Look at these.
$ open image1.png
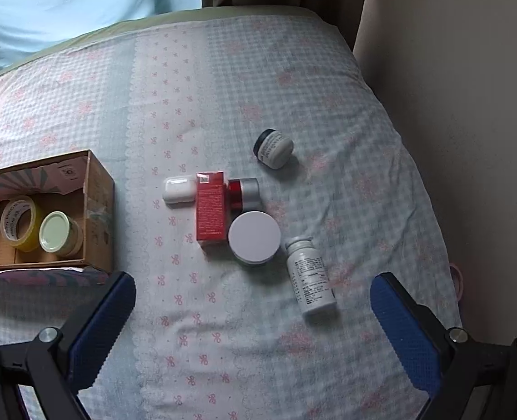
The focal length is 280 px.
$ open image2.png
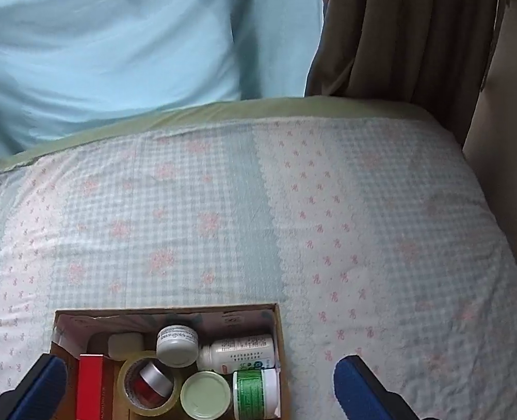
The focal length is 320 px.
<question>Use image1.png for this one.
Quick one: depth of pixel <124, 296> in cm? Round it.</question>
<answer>I'd say 10 centimeters.</answer>
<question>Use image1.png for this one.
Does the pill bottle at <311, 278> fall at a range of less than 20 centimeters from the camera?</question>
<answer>no</answer>
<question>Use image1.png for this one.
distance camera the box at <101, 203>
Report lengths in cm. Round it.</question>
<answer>37 centimeters from the camera.</answer>
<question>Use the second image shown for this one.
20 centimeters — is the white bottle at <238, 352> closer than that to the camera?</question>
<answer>no</answer>
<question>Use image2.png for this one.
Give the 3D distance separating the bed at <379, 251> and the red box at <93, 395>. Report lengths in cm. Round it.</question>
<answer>About 51 centimeters.</answer>
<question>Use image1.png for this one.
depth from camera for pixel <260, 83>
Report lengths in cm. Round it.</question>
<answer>The camera is 53 centimeters from pixel <260, 83>.</answer>
